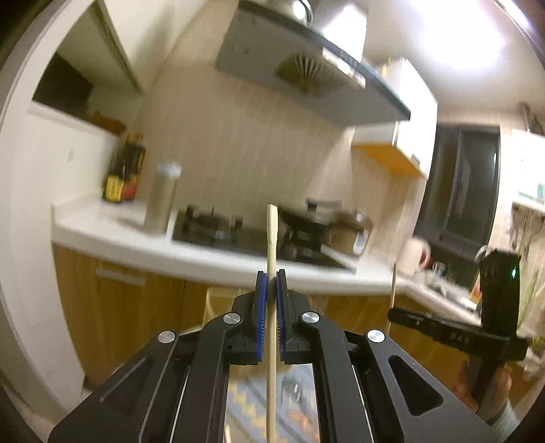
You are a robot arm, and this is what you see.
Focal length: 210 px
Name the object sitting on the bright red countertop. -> The countertop is white, not red
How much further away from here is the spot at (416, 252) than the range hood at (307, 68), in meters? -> 0.303m.
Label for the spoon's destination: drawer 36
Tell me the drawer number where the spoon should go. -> The spoon should go in drawer 36.
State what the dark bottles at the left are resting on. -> The dark bottles are on the white countertop.
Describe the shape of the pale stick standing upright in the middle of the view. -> Long, thin and straight
